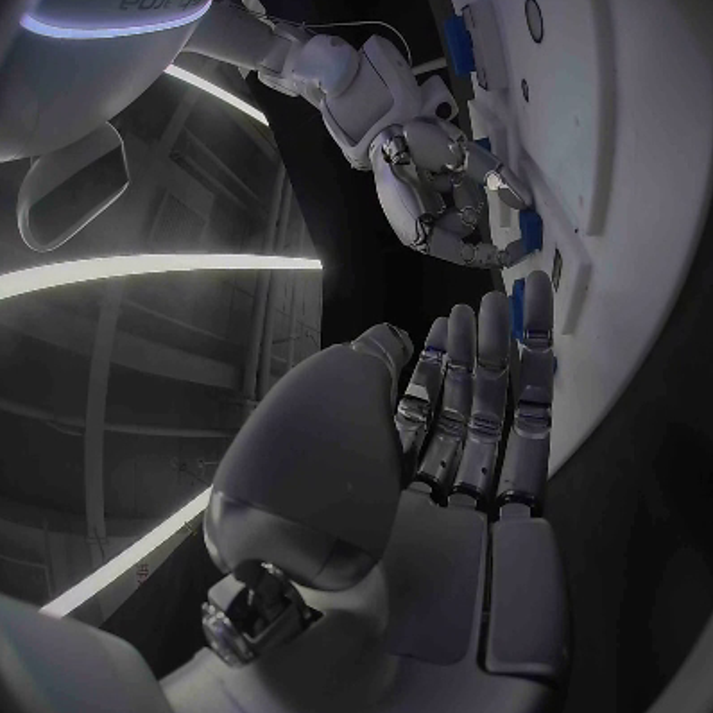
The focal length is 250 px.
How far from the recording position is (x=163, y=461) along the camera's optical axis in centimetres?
161.3

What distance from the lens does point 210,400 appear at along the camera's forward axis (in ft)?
6.409

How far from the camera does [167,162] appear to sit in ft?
5.341

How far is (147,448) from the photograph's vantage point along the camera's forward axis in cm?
150.7

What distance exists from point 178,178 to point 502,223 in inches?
106.93

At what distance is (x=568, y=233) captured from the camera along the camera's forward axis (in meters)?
0.112

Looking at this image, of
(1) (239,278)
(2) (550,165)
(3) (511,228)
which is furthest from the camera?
(1) (239,278)

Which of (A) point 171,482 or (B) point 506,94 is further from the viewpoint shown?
(A) point 171,482

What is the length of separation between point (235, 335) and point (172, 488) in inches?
50.05

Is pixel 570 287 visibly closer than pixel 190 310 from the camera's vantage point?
Yes

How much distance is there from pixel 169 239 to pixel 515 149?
2.516 metres

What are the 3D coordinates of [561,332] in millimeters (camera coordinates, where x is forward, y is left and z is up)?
(139, -149, 12)

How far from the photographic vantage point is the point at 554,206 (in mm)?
120

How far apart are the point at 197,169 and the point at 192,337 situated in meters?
1.409

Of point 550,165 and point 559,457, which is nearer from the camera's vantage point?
point 550,165

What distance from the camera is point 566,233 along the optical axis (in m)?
0.114

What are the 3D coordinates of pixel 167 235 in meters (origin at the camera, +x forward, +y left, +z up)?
(1.712, 1.722, 0.855)

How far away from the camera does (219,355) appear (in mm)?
2055

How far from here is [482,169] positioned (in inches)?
6.35

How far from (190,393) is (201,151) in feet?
6.521

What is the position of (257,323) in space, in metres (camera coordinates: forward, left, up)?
(1.997, 0.860, 0.224)

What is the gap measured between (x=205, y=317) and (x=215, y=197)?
3.445ft

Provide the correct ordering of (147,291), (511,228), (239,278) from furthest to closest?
(239,278) → (147,291) → (511,228)
